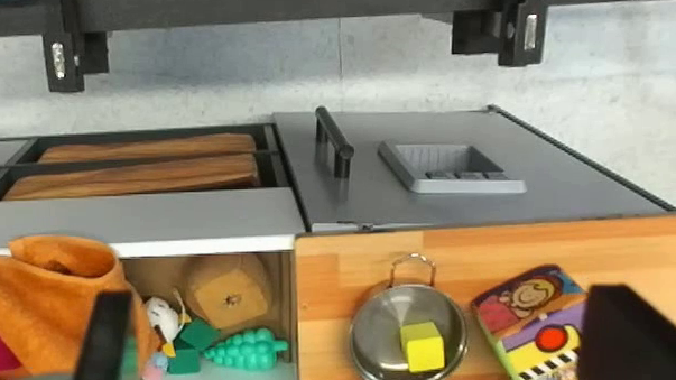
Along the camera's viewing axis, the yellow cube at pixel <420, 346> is 28 in out.
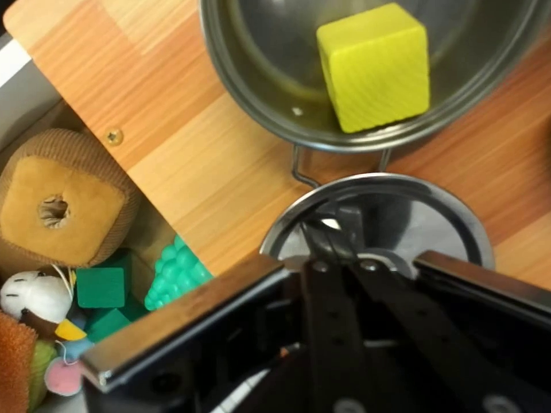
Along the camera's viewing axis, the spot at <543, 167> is 7 in out.
